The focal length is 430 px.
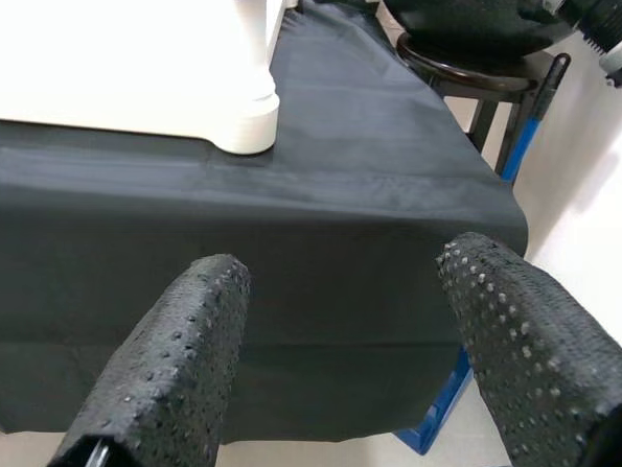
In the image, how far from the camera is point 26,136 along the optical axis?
351mm

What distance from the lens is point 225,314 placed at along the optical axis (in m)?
0.08

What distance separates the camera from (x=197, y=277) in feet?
0.27

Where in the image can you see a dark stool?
[471,65]

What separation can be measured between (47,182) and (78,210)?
0.03 meters

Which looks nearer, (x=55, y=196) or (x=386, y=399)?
(x=55, y=196)

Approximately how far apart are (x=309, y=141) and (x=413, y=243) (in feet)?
0.44

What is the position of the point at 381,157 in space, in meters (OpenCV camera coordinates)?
(0.063, -0.069, 0.382)

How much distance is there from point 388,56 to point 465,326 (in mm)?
559

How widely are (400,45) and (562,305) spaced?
0.64m

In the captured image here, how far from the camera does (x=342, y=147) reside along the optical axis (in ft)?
1.27

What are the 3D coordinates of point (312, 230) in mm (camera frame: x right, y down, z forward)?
(0, -2, 328)

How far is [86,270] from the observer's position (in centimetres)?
35.5

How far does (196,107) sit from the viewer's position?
34.6 cm

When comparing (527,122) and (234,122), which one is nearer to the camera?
(234,122)

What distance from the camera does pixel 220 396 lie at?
76 mm

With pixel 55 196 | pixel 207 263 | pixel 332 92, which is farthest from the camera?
pixel 332 92

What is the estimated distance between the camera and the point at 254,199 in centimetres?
32.7
